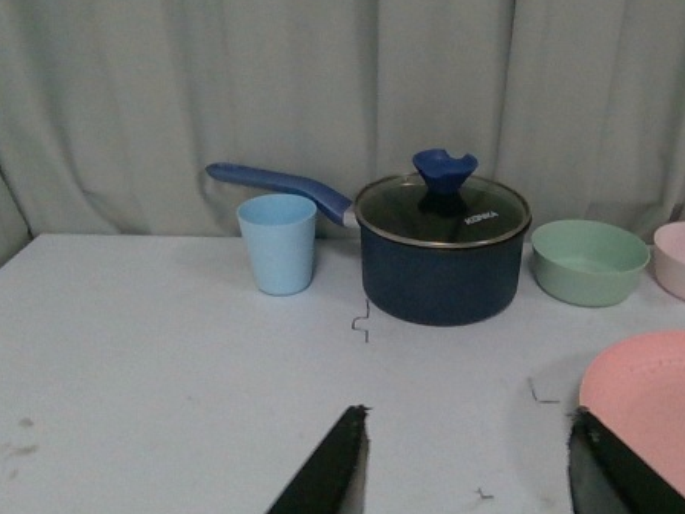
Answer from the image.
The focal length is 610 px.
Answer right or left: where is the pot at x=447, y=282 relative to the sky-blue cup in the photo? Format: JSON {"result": "right"}
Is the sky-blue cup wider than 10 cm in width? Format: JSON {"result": false}
